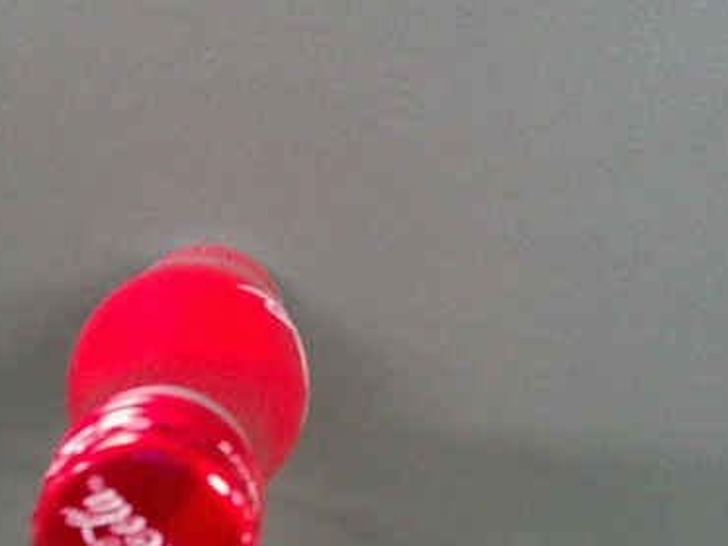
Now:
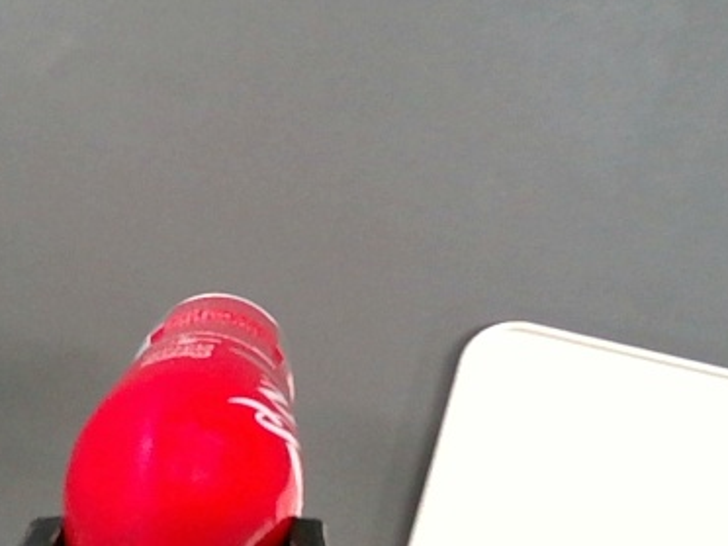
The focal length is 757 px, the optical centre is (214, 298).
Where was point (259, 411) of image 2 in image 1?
moved
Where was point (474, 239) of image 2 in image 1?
out of view
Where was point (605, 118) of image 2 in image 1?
out of view
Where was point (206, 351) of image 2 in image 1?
moved
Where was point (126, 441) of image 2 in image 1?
moved
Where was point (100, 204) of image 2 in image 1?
out of view
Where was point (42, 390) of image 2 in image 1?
hidden
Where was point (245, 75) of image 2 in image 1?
out of view
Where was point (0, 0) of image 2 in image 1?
out of view
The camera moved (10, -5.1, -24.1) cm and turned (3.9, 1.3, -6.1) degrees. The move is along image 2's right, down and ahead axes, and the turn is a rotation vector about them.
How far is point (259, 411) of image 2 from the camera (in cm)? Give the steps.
In image 1: it moved, so can't triangulate
Depth ≈ 15.5 cm
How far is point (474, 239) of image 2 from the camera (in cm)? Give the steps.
In image 1: out of view, so can't triangulate
Depth ≈ 49.7 cm
